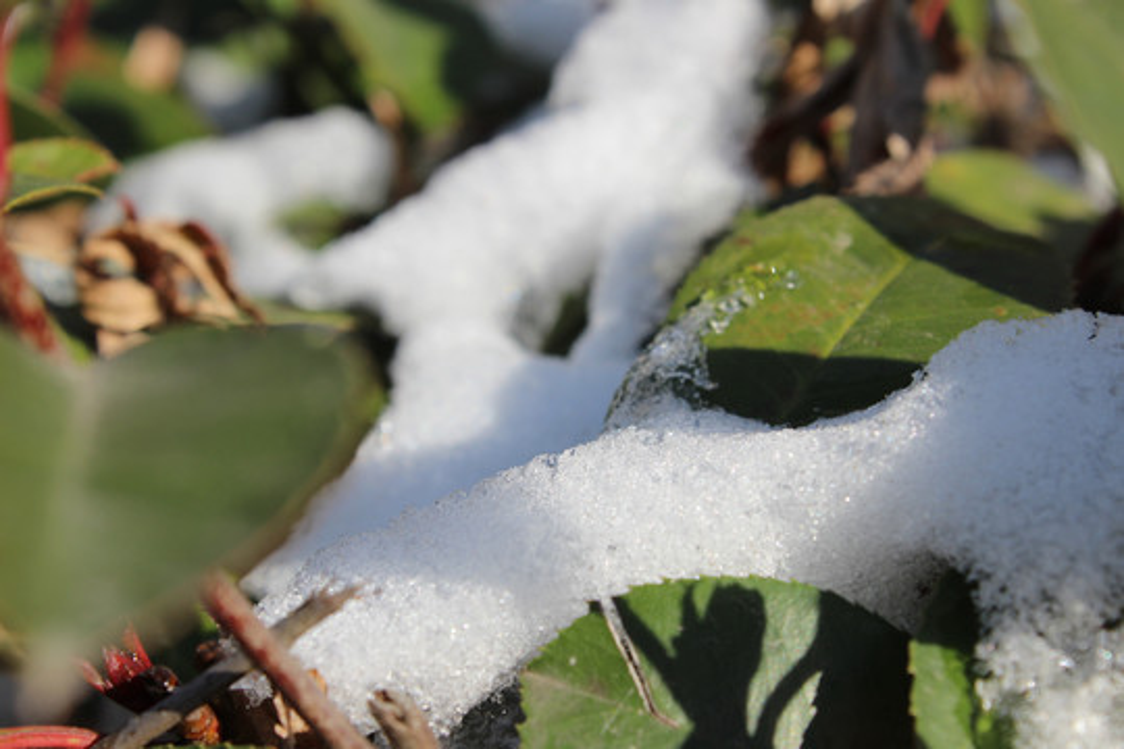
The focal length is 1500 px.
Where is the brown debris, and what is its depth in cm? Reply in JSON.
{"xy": [155, 281], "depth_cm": 24.8}
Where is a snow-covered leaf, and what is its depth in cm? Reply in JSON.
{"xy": [852, 298], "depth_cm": 21.3}
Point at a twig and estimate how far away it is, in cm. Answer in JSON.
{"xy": [631, 660], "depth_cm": 17.5}
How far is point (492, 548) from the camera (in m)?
0.187
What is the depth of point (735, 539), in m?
0.185
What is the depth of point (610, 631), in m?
0.176
